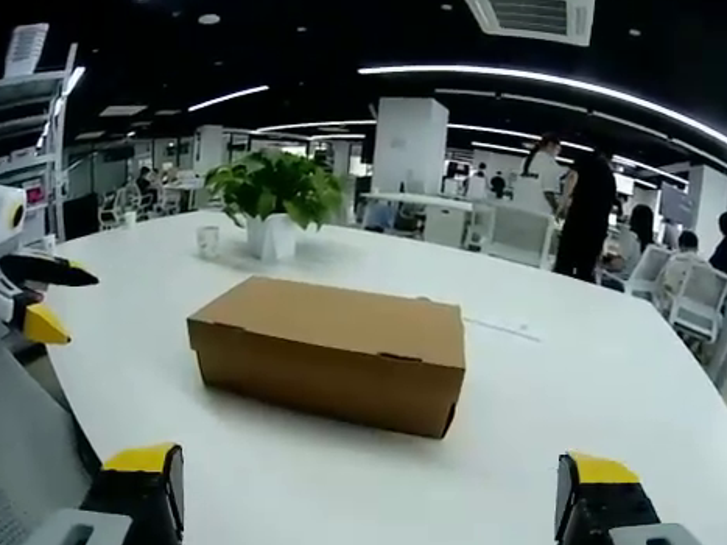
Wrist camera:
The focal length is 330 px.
Need depth of the white worktop at [369, 506] from the camera. Measure in mm. Leave out the unit.

218

What is the Euclidean distance between the white worktop at [369, 506] and the brown cardboard shoe box at [329, 351] (mm)? Leave out the unit.

146

What's the camera depth reading for the spot at [604, 291] (mm)? Leave out the unit.

871

Measure how far the spot at [170, 299] and the spot at [416, 379] are from each other. Measure in mm. Leave out the unit.

528

Estimate how far from the lens the spot at [587, 66] is. Measure in mm. Leave out the unit.

2701

Measure the straight-line distance from the spot at [377, 519] to the spot at [611, 382]. Measure in mm. Leave out the unit.

427

Let me know the depth of the brown cardboard shoe box at [329, 351]. Measure in mm. Leave out the unit.

298

